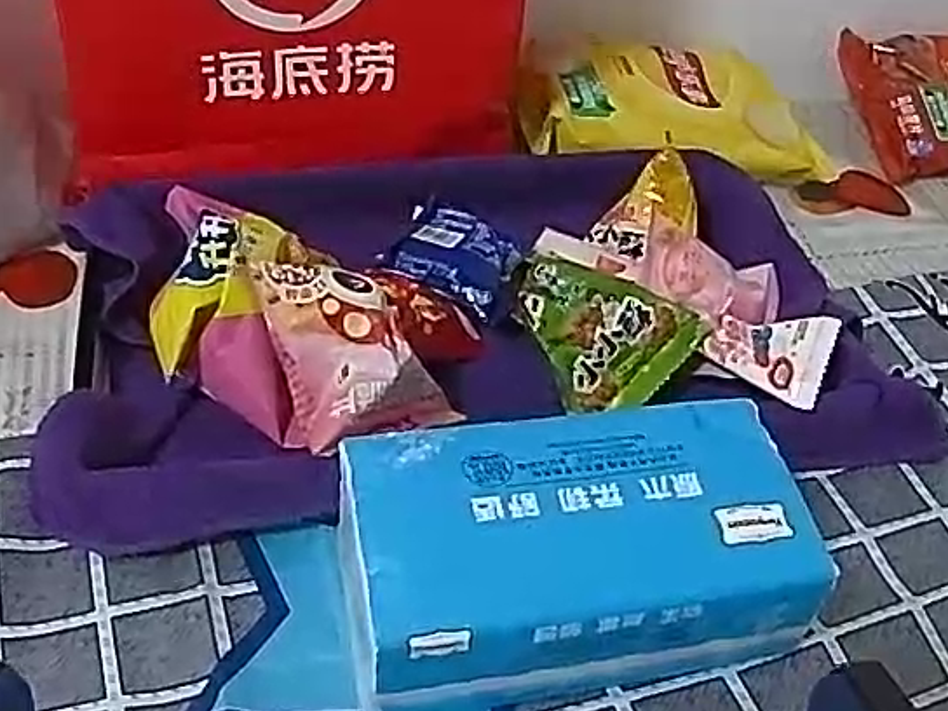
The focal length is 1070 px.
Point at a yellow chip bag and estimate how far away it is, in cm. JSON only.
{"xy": [598, 94], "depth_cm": 58.4}
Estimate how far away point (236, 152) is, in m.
0.53
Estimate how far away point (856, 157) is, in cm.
65.0
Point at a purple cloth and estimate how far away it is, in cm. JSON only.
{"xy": [114, 433], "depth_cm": 40.8}
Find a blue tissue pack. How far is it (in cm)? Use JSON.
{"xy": [647, 542], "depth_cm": 33.4}
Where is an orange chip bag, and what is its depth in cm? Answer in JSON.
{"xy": [938, 101], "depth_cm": 62.9}
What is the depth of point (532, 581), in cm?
32.4
